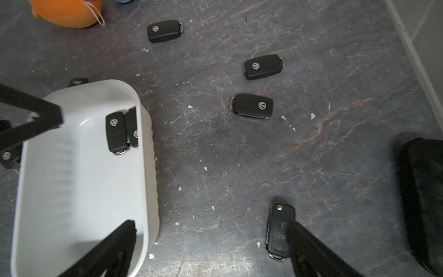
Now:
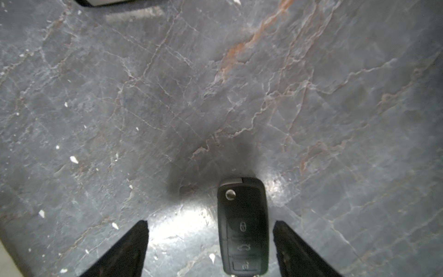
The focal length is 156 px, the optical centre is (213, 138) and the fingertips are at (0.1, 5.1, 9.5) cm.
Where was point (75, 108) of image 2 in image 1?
[215, 147]
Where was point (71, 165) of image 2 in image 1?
[203, 170]
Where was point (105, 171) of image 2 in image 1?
[218, 178]
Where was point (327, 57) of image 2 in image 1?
[330, 163]
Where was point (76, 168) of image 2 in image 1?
[205, 172]
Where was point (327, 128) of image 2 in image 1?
[327, 194]
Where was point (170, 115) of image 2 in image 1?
[255, 164]
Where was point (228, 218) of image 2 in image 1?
[276, 219]
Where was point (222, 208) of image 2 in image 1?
[274, 213]
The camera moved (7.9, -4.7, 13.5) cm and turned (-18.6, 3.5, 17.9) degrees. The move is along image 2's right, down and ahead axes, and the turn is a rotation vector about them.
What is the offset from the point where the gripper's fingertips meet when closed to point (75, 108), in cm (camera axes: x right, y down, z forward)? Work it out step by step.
In image 1: (215, 147)
Lens distortion: small
With the camera's turn undone = (215, 147) rotated by (18.6, -3.5, -17.9) degrees = (200, 97)
Disparity in x = 200 − 75 = 125 px
Pixels from centre = 200 − 213 = -13 px
Depth = (focal length × move right − pixels from centre × move ahead) ÷ disparity = (156 × 7.9 − (-13) × 13.5) ÷ 125 = (1232.4 − (-175.5)) ÷ 125 = 1407.9 ÷ 125 = 11.3 cm
Right of the camera ≈ -10.0 cm
Down from the camera ≈ -2.0 cm
Offset = (right, down, depth) − fingertips = (-10.0, -2.0, 11.3) − (0.1, 5.1, 9.5) = (-10.1, -7.1, 1.8) cm
Between the fingers? no
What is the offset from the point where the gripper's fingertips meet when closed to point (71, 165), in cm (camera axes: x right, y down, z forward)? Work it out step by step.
In image 1: (203, 170)
Lens distortion: small
With the camera's turn undone = (203, 170) rotated by (18.6, -3.5, -17.9) degrees = (196, 123)
Disparity in x = 196 − 71 = 125 px
Pixels from centre = 196 − 213 = -17 px
Depth = (focal length × move right − pixels from centre × move ahead) ÷ disparity = (156 × 7.9 − (-17) × 13.5) ÷ 125 = (1232.4 − (-229.5)) ÷ 125 = 1461.9 ÷ 125 = 11.7 cm
Right of the camera = (x − centre x) × depth ÷ focal length = (71 − 213) × 11.7 ÷ 156 = -10.6 cm
Down from the camera = (y − centre y) × depth ÷ focal length = (165 − 138) × 11.7 ÷ 156 = 2.0 cm
Offset = (right, down, depth) − fingertips = (-10.6, 2.0, 11.7) − (0.1, 5.1, 9.5) = (-10.7, -3.1, 2.2) cm
Between the fingers? no
